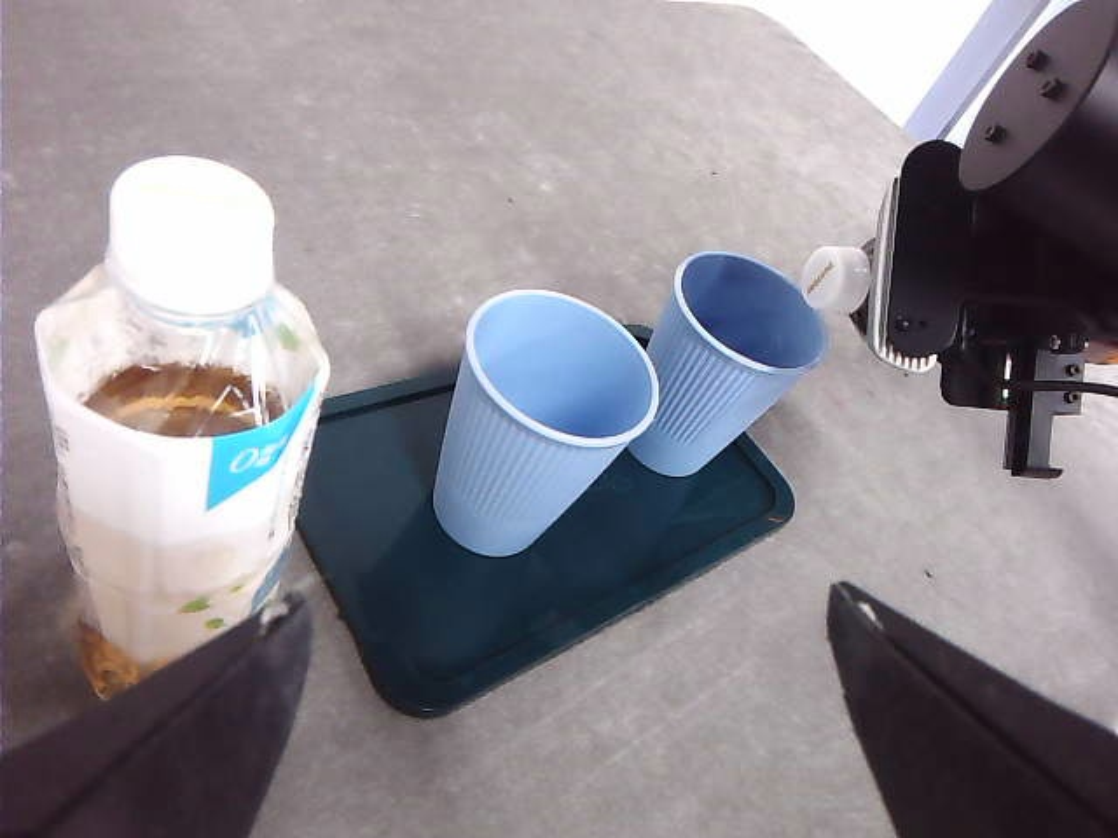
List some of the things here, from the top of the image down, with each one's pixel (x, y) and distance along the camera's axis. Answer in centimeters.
1. light blue cup: [732, 336], 43.9 cm
2. clear plastic bottle: [184, 386], 17.3 cm
3. light blue cup: [551, 388], 37.1 cm
4. dark green tray: [435, 625], 34.5 cm

